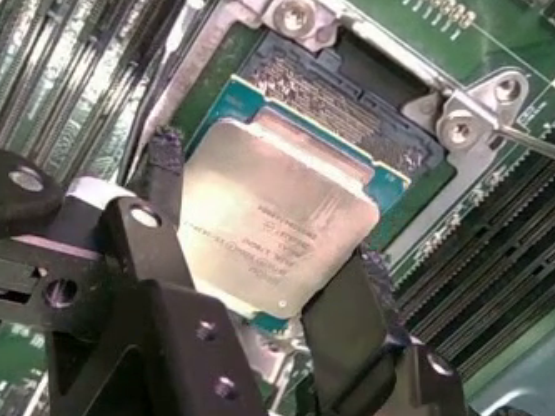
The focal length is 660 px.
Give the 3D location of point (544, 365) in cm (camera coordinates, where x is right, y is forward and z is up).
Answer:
(7.5, 19.2, -4.5)

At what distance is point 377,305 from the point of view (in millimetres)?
136

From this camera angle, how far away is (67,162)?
16.1 centimetres

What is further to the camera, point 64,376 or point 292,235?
point 292,235

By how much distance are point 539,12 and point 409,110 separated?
0.033 meters

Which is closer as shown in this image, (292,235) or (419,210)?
(292,235)

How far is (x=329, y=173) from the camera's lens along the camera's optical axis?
0.471 feet

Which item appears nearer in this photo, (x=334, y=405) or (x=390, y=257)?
(x=334, y=405)

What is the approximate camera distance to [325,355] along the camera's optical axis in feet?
0.468

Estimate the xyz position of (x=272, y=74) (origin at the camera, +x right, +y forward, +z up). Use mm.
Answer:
(-1, 153, 30)

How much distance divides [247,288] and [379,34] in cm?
6.3

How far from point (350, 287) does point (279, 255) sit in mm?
17

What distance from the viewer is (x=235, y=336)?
8.5 cm

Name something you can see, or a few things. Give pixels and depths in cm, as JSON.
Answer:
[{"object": "socket", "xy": [289, 14], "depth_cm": 14.4}, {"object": "cpu", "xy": [289, 207], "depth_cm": 14.5}]

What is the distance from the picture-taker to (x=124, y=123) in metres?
0.158

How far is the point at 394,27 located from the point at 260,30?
0.095 ft

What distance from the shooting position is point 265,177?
0.463ft

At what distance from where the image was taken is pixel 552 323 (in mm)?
192
